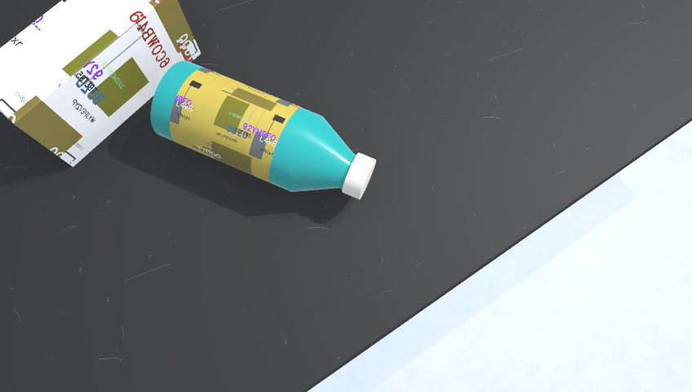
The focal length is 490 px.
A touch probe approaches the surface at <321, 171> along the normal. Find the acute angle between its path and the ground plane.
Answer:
42 deg
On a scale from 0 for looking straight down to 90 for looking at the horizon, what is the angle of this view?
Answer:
18 deg
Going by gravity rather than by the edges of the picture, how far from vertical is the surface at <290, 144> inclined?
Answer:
73 deg
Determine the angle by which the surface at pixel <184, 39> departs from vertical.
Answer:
0 deg
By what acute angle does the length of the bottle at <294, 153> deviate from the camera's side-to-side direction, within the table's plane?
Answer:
24 deg
